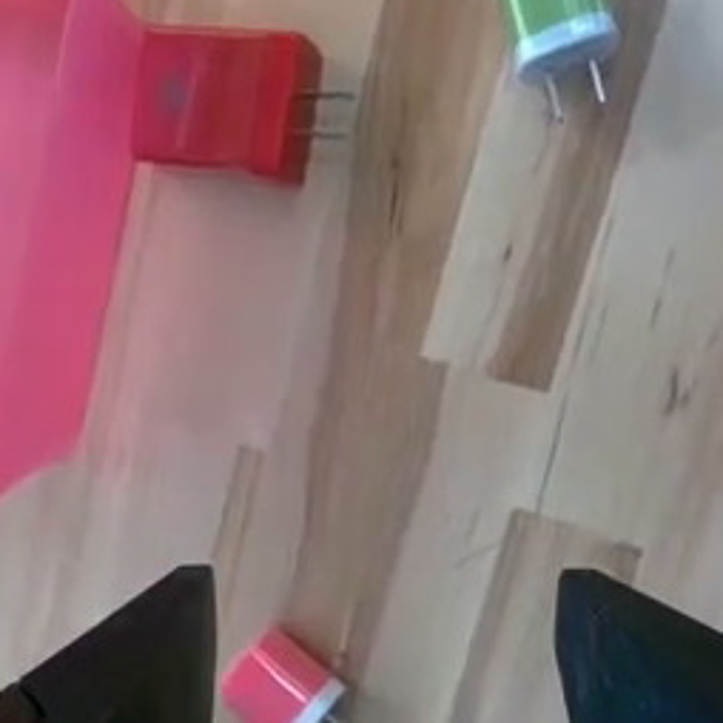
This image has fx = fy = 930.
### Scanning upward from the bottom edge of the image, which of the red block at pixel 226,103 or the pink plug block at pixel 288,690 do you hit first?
The pink plug block.

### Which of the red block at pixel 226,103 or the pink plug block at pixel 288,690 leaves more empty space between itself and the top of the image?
The pink plug block.

